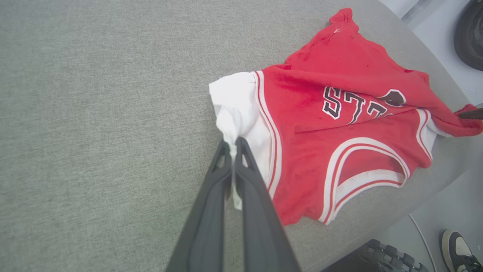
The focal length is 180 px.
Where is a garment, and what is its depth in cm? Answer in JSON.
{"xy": [339, 115], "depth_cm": 23.1}
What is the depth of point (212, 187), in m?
0.07
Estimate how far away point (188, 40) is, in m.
0.24
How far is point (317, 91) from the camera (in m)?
0.24
